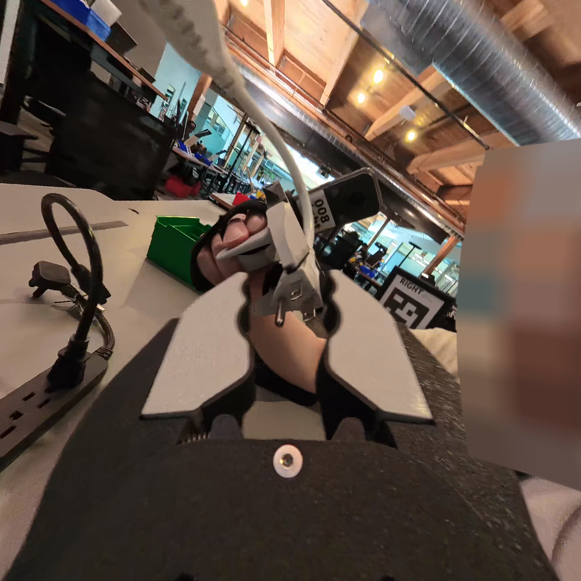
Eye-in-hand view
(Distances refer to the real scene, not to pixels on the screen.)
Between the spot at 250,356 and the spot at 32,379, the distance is 0.270 m.
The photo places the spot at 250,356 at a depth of 0.078 m.
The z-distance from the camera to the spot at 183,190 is 4.327 m.
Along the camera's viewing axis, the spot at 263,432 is 0.344 m out.
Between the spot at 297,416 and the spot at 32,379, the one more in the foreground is the spot at 32,379.
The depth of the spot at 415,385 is 0.069 m.
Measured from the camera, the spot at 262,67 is 4.950 m away.
